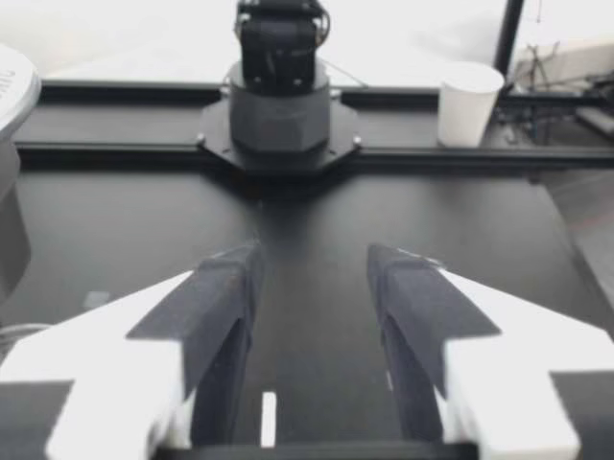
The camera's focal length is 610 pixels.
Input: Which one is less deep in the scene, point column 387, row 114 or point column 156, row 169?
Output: point column 156, row 169
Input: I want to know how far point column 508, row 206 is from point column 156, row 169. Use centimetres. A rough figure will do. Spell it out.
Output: forty-one centimetres
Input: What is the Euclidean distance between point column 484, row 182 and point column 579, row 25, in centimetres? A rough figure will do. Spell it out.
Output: fifty-one centimetres
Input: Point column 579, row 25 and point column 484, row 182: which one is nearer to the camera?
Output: point column 484, row 182
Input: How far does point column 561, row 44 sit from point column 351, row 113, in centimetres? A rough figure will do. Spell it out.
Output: forty-five centimetres
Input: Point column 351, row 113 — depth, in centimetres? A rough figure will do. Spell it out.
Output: seventy-nine centimetres
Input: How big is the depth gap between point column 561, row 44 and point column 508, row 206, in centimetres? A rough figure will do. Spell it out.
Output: thirty-three centimetres
